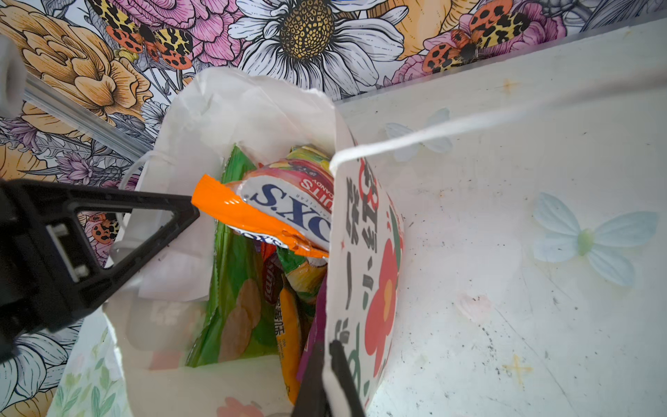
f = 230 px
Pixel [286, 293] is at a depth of 21.0 cm.
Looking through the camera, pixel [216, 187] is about 12.4 cm away.
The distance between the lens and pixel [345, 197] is 11.1 cm.
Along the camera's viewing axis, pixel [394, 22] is 37.3 cm out.
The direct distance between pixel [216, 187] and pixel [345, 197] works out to 6.9 cm.
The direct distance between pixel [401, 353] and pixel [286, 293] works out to 18.2 cm.
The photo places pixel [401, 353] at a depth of 29.5 cm.
